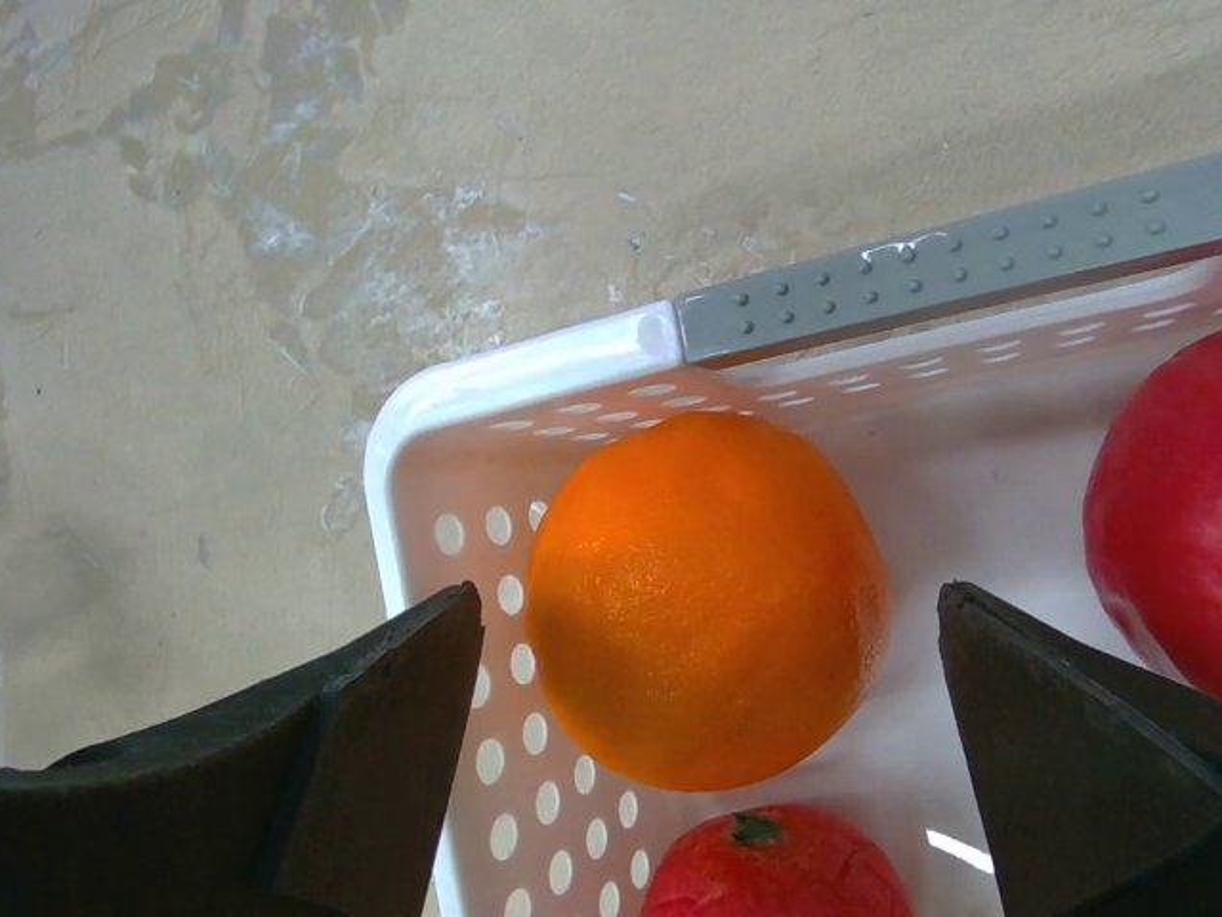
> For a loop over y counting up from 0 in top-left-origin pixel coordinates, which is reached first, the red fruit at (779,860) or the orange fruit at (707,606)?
the orange fruit
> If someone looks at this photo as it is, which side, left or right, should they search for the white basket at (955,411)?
right
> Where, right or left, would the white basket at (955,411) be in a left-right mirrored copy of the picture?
left
